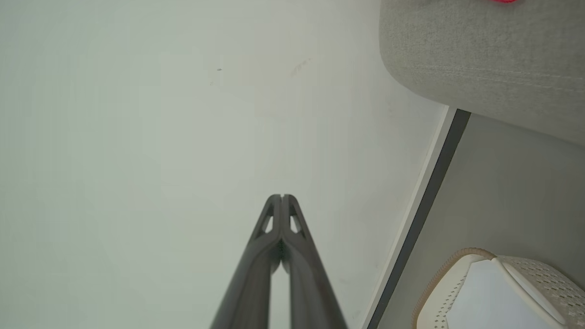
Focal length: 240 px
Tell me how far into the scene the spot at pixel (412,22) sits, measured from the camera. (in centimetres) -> 27.6 centimetres
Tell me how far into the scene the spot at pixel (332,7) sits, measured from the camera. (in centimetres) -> 48.1 centimetres
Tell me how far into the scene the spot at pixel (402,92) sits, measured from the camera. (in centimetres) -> 55.2 centimetres
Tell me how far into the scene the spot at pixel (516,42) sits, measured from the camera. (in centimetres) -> 16.4 centimetres
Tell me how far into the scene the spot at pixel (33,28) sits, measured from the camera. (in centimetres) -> 43.2 centimetres
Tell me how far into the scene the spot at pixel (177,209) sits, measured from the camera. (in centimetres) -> 60.7 centimetres
